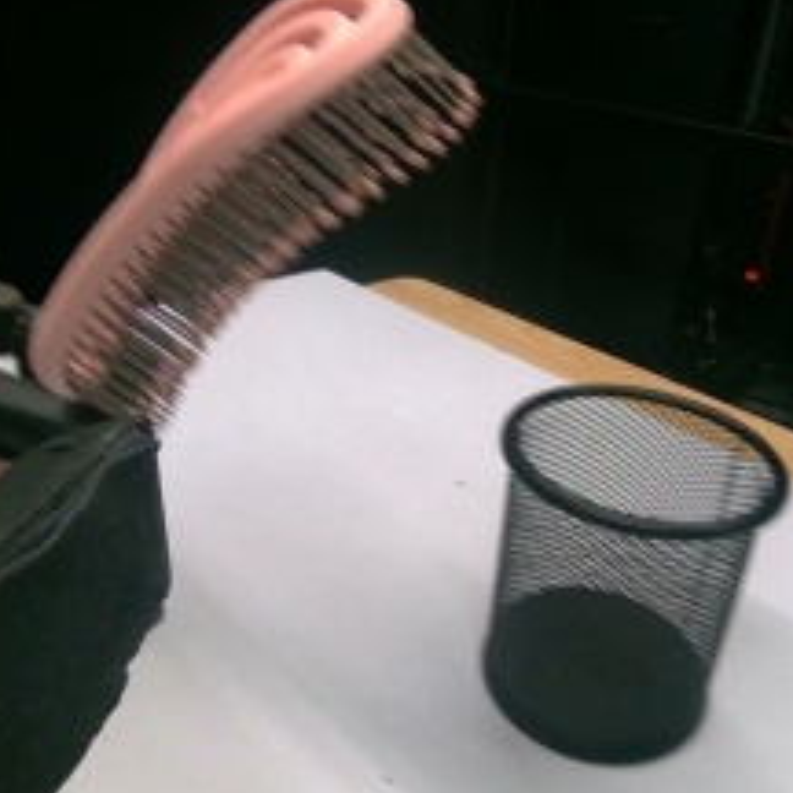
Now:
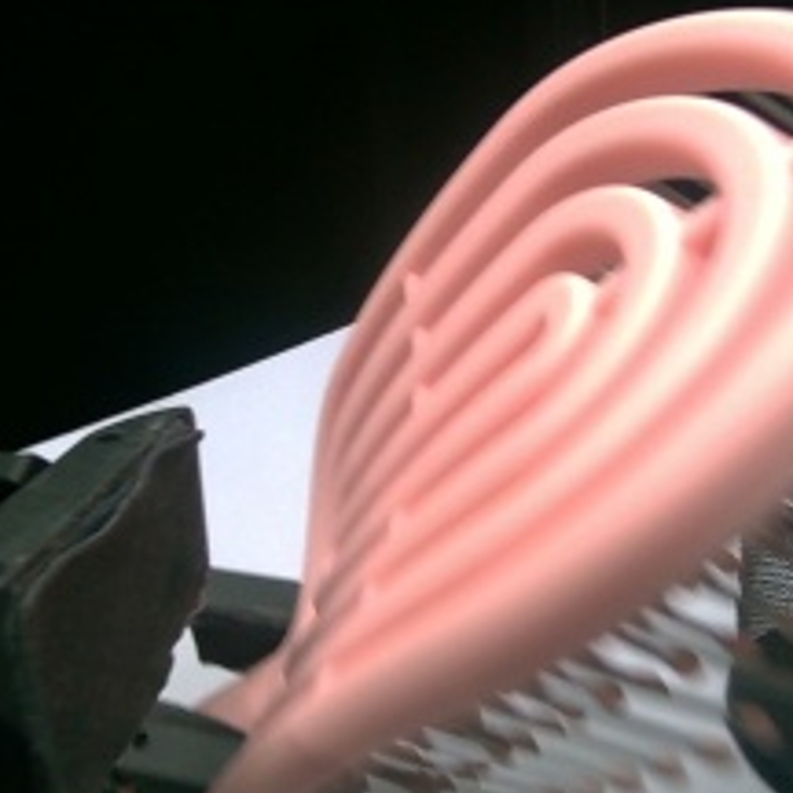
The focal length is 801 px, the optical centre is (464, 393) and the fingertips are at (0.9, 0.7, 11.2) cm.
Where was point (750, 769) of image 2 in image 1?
[489, 699]
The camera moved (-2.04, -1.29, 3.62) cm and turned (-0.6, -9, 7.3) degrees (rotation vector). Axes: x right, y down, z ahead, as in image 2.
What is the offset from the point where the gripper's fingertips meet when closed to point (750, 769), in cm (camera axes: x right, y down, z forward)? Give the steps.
Match in image 1: (489, 699)
Lens distortion: small
With the camera's turn undone = (489, 699) rotated by (0.6, 9, -7.3) degrees = (655, 682)
Parallax in x = 655 - 750 = -95 px
Pixels from centre = 655 - 464 = 191 px
Depth = (focal length * move right - pixels from centre * move ahead) / parallax = (801 * (-2.04) - 191 * 3.62) / (-95) = (-1634.04 - 691.42) / (-95) = -2325.46 / (-95) = 24.5 cm
Right of the camera ≈ 8.8 cm
Down from the camera ≈ 11.6 cm
Offset = (right, down, depth) - fingertips = (8.8, 11.6, 24.5) - (0.9, 0.7, 11.2) = (7.9, 10.9, 13.3) cm
Between the fingers? no
